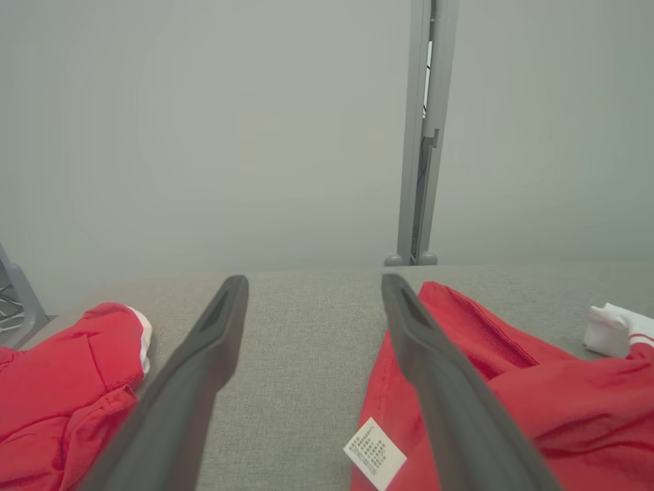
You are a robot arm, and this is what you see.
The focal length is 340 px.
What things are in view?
Red fabric items with white parts, a white printed tag, a grey surface, pale panels, a metal post and two gripper fingers are in view.

The point at (603, 103) or the garment near (565, 409), which one's closer?
Pretty sure it's the garment near (565, 409).

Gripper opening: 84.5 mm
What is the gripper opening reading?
84.5 mm

I'd like to know the distance between the point at (204, 288) and the garment near (565, 409). Use millimeters.
I get 381 mm.

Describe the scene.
Two gripper fingers reach over a grey surface with crumpled red fabric lying on the left and right. A white printed tag shows on the fabric at the right. Behind the surface are plain pale panels with an upright metal post between them.

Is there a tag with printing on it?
Yes, a white tag with printing is on the red fabric at the right.

